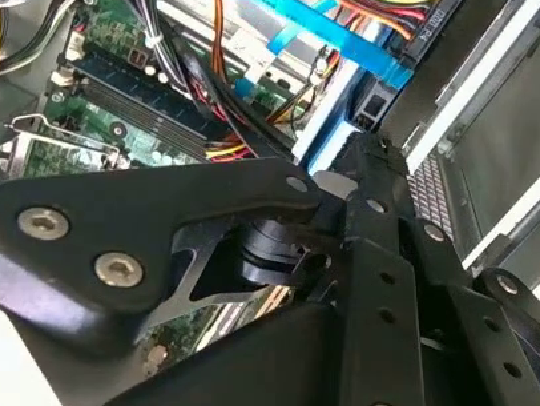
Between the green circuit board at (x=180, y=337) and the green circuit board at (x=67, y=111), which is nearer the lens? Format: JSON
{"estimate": "green circuit board at (x=67, y=111)"}
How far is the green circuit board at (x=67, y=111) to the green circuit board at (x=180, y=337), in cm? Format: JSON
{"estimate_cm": 20.1}
